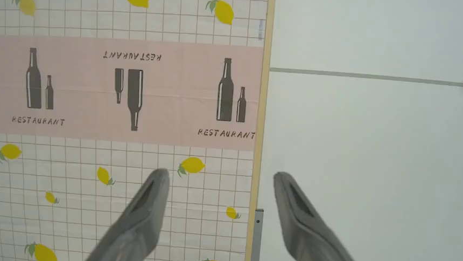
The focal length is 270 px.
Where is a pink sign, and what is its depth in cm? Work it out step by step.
Location: (97, 88)
Endpoints: (68, 136), (75, 38)
Apparent size = sqrt((75 - 68)^2 + (136 - 38)^2) = 98 px
True size ≈ 30.0 cm
Distance from the camera = focal length * true size / apparent size = 270 * 30.0 / 98 = 82.7 cm
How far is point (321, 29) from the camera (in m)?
0.923
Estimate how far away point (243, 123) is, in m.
0.801
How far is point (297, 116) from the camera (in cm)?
96.4
